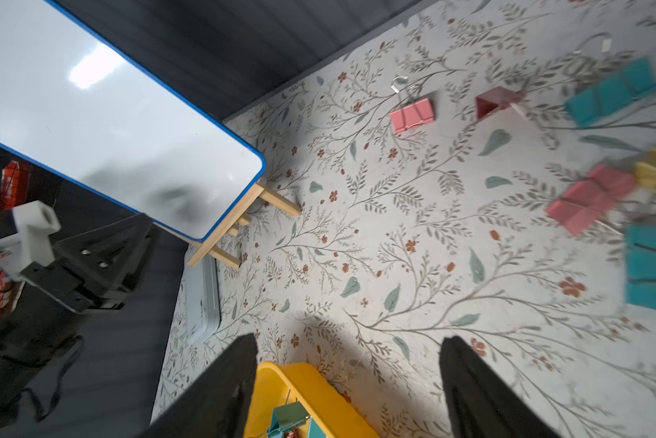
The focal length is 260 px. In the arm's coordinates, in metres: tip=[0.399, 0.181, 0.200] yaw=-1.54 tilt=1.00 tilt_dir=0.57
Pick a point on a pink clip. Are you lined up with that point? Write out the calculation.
Pink clip: at (596, 194)
Where the gripper would land, going straight down: (482, 322)
Error right in the picture ≈ 0.095 m
Error up in the picture ≈ 0.085 m
Picture right, in the arm's axes = (cos(yaw), sin(yaw)) = (cos(-1.54), sin(-1.54)) = (0.031, -1.000)
Picture up, in the arm's axes = (-sin(yaw), cos(yaw)) = (1.000, 0.031)
Move = error right * picture right + error up * picture up = 0.095 * (0.031, -1.000) + 0.085 * (1.000, 0.031) = (0.088, -0.092) m
Goal = tip + move = (0.399, 0.181) + (0.088, -0.092) = (0.487, 0.089) m
Length of the move = sqrt(0.088^2 + (-0.092)^2) = 0.127 m
Lined up (within 0.02 m)? 0.127 >= 0.02, so no
